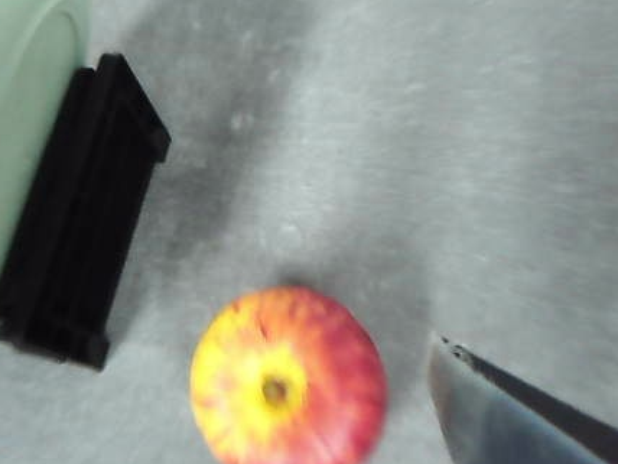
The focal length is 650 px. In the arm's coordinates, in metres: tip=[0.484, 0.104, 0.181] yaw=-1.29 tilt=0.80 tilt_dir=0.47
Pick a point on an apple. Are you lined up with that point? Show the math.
Apple: pixel (286, 382)
Going straight down, the gripper lands at: (268, 413)
Error right in the image ≈ 0.007 m
Error up in the image ≈ 0.009 m
Image right, in the arm's axes = (cos(yaw), sin(yaw)) = (cos(-1.29), sin(-1.29)) = (0.277, -0.961)
Image up, in the arm's axes = (-sin(yaw), cos(yaw)) = (0.961, 0.277)
Move = error right · image right + error up · image up = 0.007 · (0.277, -0.961) + 0.009 · (0.961, 0.277) = (0.011, -0.004) m
New position = tip + move = (0.484, 0.104) + (0.011, -0.004) = (0.495, 0.100) m
Distance to move = √(0.011² + (-0.004)²) = 0.012 m
Lined up (within 0.02 m)? 0.012 < 0.02, so yes
